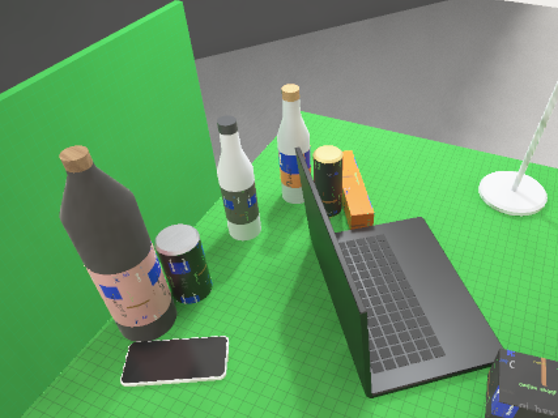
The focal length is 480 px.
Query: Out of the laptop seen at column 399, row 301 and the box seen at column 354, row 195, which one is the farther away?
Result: Looks like the box.
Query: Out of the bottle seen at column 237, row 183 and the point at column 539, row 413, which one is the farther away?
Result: Looks like the bottle seen at column 237, row 183.
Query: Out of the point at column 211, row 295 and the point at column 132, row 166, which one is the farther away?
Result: Looks like the point at column 132, row 166.
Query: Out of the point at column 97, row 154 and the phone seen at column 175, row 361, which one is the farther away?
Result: Looks like the point at column 97, row 154.
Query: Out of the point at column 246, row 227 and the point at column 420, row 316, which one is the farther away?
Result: Looks like the point at column 246, row 227.
